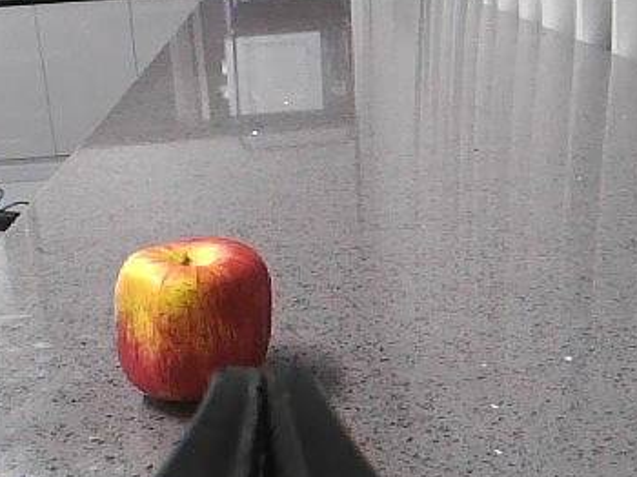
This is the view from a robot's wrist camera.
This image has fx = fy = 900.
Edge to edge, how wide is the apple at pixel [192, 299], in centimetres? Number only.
6.5
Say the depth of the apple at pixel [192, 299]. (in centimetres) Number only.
36.7
